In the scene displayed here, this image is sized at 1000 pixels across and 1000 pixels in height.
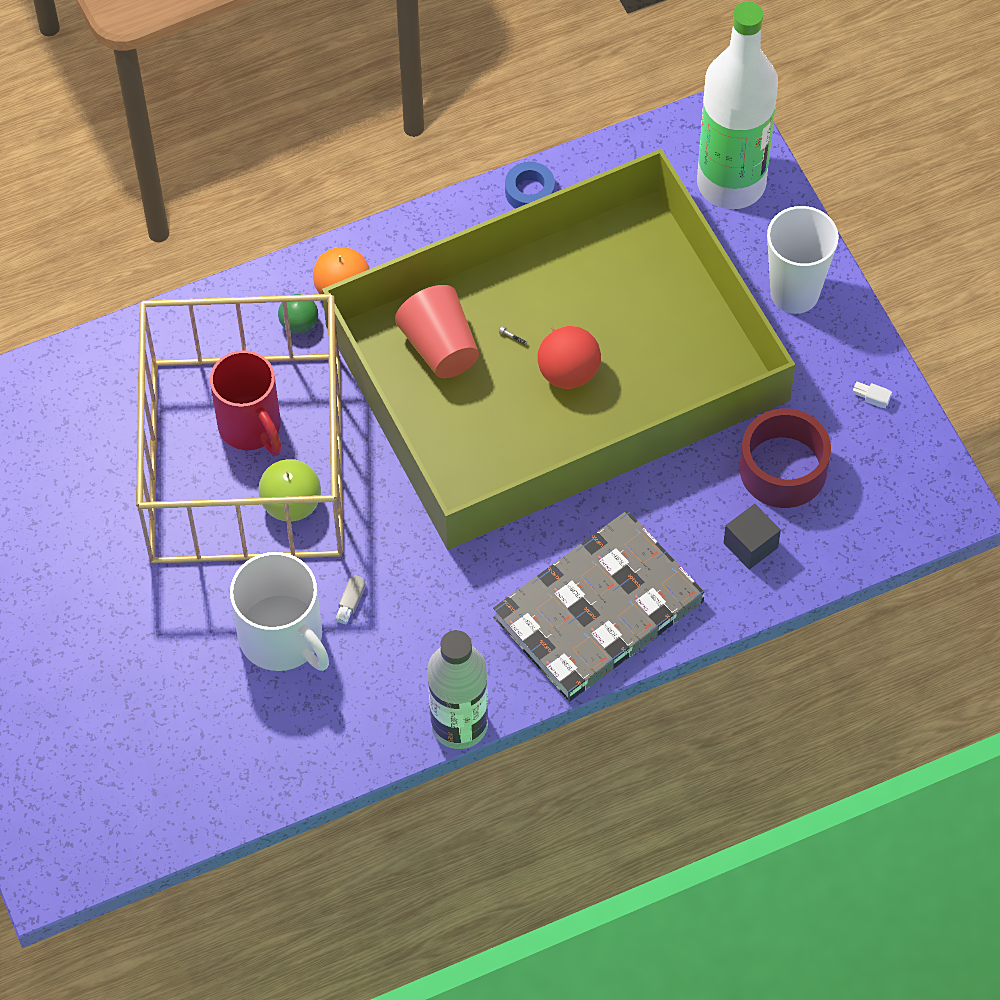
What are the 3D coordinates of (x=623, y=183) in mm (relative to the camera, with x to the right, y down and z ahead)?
(133, -341, 3459)

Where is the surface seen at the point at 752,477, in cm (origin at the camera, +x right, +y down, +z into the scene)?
(25.9, -2.3, 329.9)

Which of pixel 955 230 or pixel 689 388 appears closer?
pixel 689 388

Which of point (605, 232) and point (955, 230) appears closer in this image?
point (605, 232)

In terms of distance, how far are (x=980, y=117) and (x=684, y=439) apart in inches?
48.75

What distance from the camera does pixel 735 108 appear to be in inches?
131.17

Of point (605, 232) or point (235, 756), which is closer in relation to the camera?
point (235, 756)

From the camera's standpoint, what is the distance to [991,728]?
156.05 inches

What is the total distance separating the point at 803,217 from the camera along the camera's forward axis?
3.374m

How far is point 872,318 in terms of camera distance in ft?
11.251

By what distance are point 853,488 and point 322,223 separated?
1213mm

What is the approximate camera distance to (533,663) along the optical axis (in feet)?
10.632

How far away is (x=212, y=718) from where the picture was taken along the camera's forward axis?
10.546 ft

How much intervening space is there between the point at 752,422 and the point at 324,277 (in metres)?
0.480

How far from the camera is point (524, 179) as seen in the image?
3.514 metres

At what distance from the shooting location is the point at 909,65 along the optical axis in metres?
4.436

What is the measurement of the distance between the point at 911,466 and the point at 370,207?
121.1 centimetres

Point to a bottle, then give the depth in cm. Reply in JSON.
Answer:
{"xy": [458, 692], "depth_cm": 308.2}
